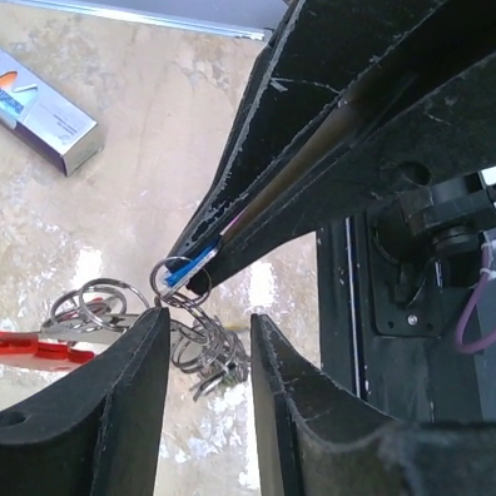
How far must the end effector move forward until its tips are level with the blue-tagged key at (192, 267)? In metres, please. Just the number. 0.009
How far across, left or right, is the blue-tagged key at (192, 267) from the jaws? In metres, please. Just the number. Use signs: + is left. 0.005
